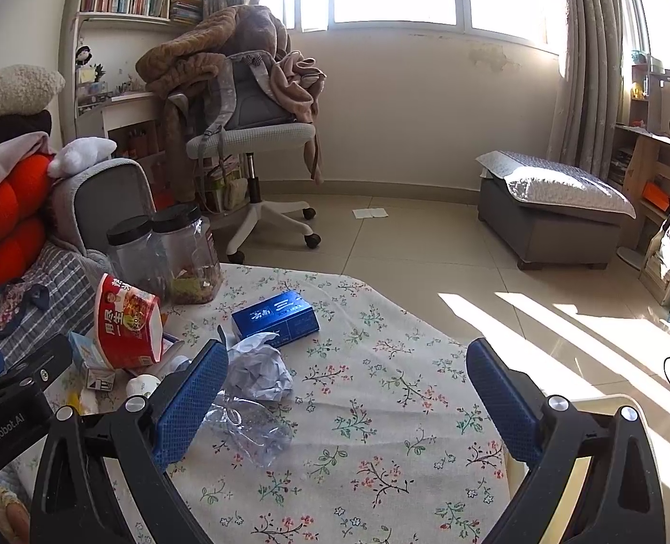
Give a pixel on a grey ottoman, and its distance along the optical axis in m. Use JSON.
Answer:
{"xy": [548, 216], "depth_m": 0.845}

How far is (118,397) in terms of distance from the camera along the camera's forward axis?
0.294 metres

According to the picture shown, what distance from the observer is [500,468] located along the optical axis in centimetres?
20.3

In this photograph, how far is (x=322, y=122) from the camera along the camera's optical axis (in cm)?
159.0

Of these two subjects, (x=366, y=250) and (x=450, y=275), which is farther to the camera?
(x=366, y=250)

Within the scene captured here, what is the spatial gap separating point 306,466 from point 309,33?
1906mm

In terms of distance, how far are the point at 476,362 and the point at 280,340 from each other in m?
0.319

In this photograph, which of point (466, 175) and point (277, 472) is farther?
point (466, 175)

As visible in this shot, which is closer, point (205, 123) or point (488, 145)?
point (205, 123)

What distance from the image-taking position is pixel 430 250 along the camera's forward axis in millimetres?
1135

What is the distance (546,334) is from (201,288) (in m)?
0.880

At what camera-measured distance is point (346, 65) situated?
1.372 metres

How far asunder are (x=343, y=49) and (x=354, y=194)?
901mm

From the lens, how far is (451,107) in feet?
4.445

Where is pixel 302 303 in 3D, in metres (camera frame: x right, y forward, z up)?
(-0.045, 0.406, -0.044)

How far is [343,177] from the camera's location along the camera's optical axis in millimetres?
1746

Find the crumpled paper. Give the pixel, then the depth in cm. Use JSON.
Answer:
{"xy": [258, 371], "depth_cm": 32.2}

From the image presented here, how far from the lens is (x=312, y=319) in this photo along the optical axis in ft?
1.318

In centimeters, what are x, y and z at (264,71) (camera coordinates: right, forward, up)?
(-28.7, 93.0, 77.5)
